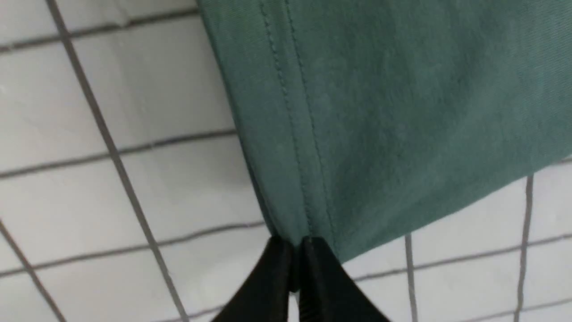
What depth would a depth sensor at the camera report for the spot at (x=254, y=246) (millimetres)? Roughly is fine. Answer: ~156 mm
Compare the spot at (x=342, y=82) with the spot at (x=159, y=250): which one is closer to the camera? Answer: the spot at (x=342, y=82)
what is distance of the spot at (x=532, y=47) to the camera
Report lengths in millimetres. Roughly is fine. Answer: ~129 mm
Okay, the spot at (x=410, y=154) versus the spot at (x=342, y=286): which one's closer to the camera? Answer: the spot at (x=342, y=286)
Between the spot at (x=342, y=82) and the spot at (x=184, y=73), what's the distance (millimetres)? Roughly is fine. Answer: ~49 mm
